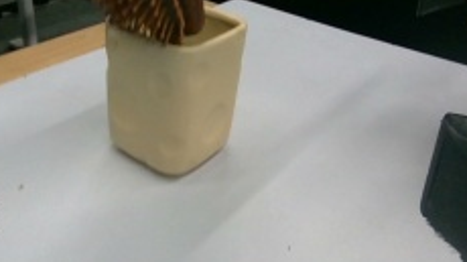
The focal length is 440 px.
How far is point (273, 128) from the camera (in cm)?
41.3
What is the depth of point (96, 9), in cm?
239.6
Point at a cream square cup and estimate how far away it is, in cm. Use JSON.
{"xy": [173, 82], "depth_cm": 28.9}
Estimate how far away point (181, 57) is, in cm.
27.8
